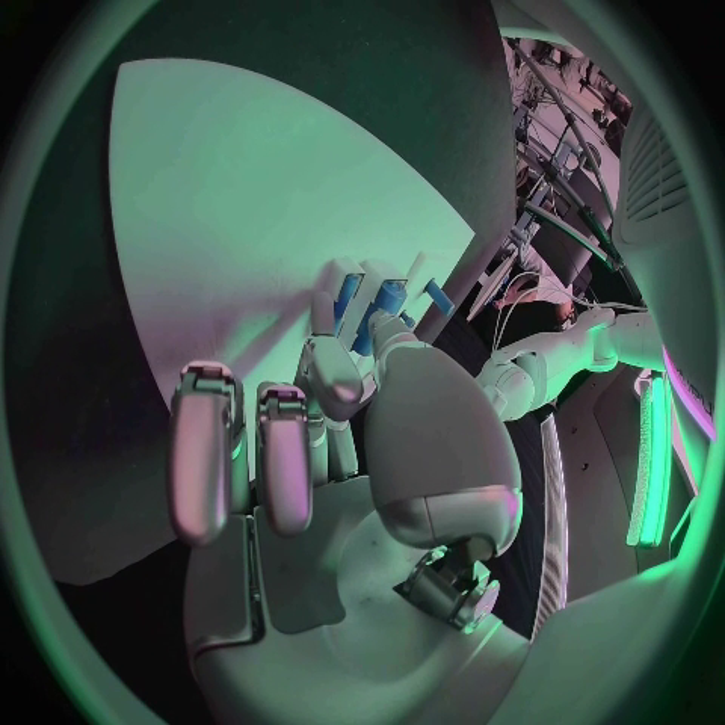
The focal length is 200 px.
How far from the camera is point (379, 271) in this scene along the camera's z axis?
0.473ft

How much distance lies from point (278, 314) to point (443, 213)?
0.570ft

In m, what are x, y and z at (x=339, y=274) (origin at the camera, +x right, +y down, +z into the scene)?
(-0.011, -0.044, 0.123)

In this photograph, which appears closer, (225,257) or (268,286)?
(225,257)

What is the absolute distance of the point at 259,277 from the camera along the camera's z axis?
0.093 metres

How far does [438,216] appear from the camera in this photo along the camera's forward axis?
0.557 feet

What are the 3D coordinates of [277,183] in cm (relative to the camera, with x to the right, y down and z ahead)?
(-3.3, -5.9, 6.9)

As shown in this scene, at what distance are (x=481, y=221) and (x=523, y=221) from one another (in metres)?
1.122

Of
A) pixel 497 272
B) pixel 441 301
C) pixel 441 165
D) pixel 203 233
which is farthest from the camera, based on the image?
pixel 497 272

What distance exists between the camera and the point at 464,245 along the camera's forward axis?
27.4 cm

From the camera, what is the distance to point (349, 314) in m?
0.155

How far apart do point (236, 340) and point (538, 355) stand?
45.4 cm

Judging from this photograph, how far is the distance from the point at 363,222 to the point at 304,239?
0.042 meters

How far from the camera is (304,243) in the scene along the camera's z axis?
3.92 inches

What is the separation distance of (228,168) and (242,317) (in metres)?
0.063

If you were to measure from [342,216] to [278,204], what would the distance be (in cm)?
4.0

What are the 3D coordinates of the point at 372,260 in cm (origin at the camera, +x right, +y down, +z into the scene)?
(1.2, -6.2, 14.8)

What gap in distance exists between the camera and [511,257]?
1.180m

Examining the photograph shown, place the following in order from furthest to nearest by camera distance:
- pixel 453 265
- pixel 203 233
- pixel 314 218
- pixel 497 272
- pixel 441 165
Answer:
pixel 497 272, pixel 453 265, pixel 441 165, pixel 314 218, pixel 203 233

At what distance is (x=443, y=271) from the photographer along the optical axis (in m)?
0.272

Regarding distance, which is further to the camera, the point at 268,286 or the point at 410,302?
the point at 410,302

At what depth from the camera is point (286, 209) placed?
0.260ft

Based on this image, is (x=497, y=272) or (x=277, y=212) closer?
(x=277, y=212)
